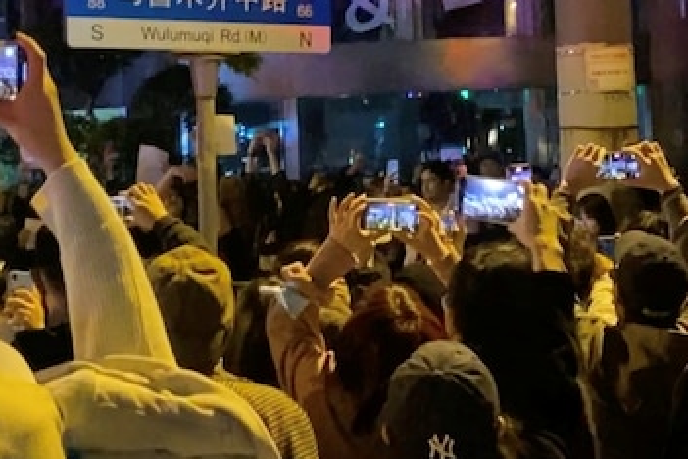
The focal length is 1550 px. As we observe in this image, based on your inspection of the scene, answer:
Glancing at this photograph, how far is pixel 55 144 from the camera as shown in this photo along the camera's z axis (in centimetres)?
296

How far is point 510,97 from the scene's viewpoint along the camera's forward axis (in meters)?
21.7

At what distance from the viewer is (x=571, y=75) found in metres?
10.4

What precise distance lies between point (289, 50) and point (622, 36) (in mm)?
3115

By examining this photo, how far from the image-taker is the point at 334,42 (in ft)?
69.2

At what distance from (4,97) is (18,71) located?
6 cm

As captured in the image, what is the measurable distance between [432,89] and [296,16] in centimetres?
1268

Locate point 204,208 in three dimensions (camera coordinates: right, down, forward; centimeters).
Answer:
(-68, -10, 770)

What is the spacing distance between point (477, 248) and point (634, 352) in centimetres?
79

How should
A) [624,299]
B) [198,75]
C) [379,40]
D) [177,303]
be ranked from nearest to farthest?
[177,303], [624,299], [198,75], [379,40]

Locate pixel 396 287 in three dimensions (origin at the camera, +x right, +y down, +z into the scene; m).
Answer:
(0.16, 0.17, 4.62)

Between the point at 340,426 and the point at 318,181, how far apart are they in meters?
9.41

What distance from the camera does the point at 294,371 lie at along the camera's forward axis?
458 cm

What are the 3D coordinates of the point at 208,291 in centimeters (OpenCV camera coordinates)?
(-35, 16, 411)

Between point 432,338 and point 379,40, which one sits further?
point 379,40

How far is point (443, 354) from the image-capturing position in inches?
135

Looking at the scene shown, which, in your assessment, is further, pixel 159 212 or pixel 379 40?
pixel 379 40

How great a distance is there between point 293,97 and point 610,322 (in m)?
16.1

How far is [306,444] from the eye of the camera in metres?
4.05

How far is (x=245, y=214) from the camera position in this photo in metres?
11.0

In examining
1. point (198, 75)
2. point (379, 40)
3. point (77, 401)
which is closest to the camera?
point (77, 401)

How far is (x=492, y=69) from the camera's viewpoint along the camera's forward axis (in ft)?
67.6

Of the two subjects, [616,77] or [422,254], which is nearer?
[422,254]
